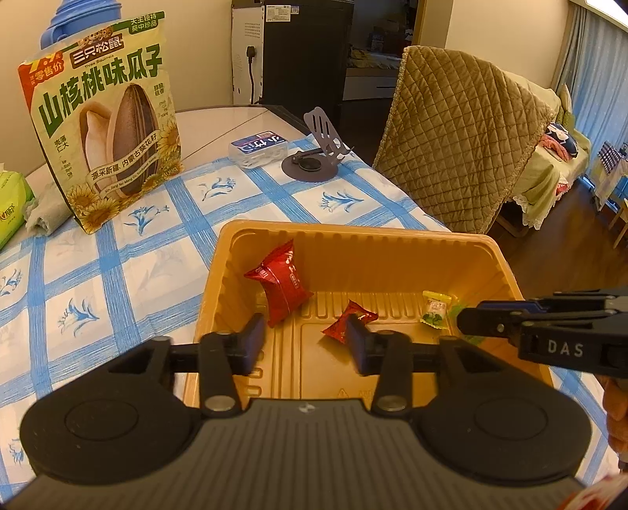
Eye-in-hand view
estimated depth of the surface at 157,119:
0.333 meters
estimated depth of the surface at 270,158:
0.445 meters
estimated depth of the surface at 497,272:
0.244 meters
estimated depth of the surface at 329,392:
0.219 meters
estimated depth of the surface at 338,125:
0.959 meters
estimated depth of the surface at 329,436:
0.050 meters
